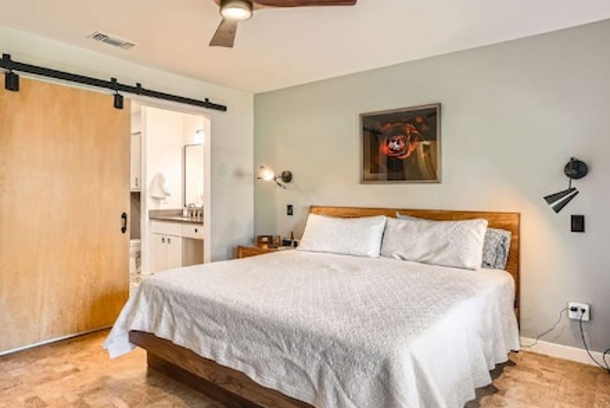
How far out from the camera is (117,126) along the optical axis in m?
3.63

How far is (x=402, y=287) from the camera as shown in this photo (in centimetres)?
251

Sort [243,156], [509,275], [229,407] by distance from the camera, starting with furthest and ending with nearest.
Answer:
[243,156]
[509,275]
[229,407]

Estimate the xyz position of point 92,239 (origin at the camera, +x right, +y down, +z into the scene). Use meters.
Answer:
(-1.84, 0.30, 3.51)

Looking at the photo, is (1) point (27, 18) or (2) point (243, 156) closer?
(1) point (27, 18)

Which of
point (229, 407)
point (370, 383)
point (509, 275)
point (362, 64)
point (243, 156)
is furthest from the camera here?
point (243, 156)

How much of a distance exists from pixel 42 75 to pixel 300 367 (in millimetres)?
2933

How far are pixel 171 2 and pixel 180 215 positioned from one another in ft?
12.8

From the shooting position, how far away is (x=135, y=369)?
2819 millimetres

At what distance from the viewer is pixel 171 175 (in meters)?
6.05

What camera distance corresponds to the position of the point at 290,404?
196 centimetres

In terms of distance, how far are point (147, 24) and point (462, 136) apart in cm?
263

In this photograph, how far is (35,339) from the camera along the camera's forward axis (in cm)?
317

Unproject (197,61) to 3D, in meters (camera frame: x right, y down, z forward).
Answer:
(-0.99, -1.30, 3.71)

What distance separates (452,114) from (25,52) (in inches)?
136

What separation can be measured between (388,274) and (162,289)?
1.48 m

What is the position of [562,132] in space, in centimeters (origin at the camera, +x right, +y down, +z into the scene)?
(186, -52, 312)

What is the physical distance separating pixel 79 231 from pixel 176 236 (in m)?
1.99

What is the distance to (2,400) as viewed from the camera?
238 centimetres

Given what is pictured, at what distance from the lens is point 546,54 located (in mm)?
3157

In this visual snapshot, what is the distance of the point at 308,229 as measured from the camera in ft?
13.2

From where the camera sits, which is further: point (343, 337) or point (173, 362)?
point (173, 362)

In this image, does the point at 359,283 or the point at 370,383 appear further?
the point at 359,283
